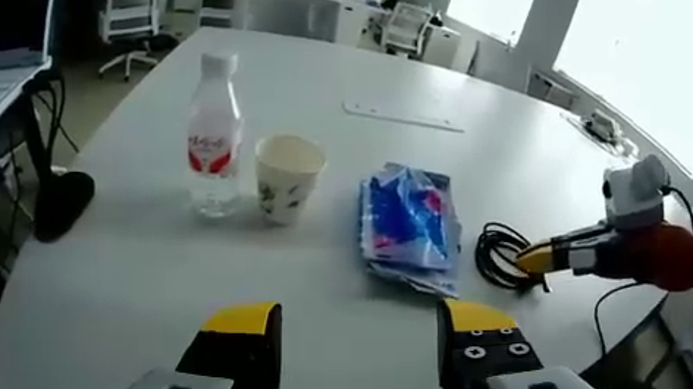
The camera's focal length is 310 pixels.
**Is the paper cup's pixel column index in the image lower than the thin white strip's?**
yes

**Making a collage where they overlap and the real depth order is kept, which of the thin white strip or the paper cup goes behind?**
the thin white strip

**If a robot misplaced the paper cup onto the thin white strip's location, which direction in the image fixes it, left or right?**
left

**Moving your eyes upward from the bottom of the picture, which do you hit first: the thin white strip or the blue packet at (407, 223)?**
the blue packet

